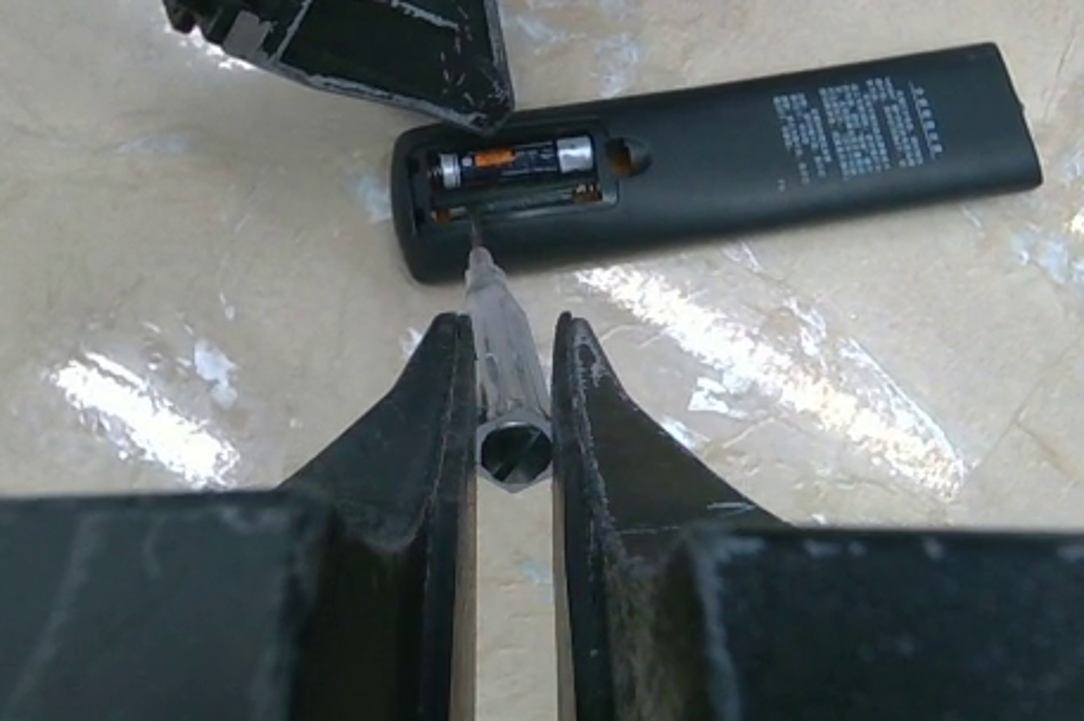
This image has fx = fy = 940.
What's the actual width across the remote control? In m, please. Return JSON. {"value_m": 0.043}
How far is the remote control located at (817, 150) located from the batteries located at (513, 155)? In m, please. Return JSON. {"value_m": 0.086}
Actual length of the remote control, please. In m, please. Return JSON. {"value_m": 0.183}
